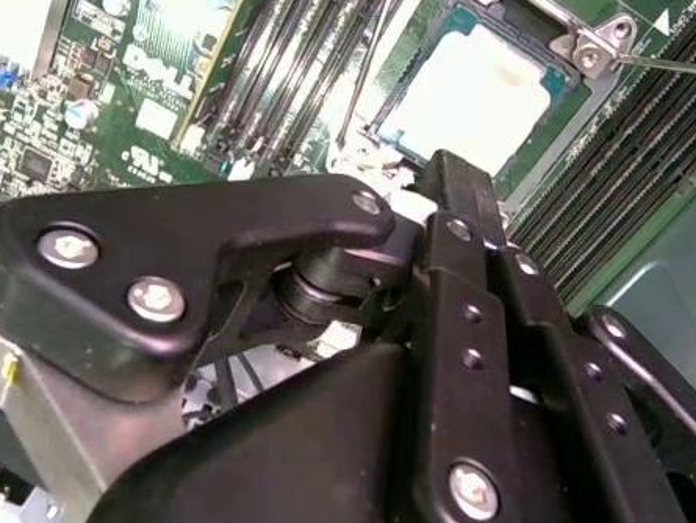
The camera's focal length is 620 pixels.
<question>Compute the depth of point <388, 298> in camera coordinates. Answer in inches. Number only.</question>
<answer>4.5</answer>
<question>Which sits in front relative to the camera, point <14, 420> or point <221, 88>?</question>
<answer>point <14, 420></answer>
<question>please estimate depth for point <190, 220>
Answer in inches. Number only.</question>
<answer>3.5</answer>
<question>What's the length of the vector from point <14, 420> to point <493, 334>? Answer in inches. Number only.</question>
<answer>2.4</answer>
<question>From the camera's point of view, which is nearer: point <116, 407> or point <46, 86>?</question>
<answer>point <116, 407></answer>
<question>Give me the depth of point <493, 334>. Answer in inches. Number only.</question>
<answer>3.6</answer>
